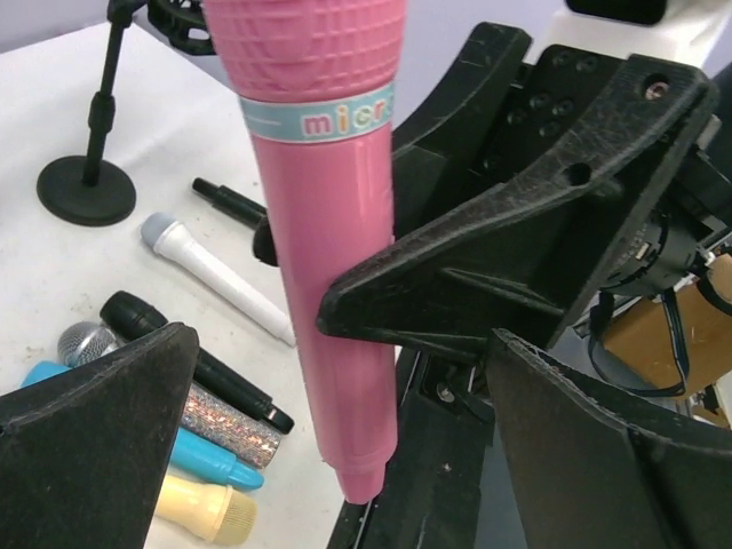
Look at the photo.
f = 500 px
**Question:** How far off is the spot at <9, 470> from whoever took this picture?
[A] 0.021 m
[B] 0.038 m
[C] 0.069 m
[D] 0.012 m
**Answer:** [C]

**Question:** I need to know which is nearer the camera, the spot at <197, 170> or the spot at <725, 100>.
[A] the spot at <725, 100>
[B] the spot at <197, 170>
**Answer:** [A]

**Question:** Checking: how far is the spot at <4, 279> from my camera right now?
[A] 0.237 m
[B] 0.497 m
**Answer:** [B]

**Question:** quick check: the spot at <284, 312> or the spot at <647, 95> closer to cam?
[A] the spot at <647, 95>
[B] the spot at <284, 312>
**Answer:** [A]

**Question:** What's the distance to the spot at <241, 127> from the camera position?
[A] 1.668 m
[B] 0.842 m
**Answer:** [B]

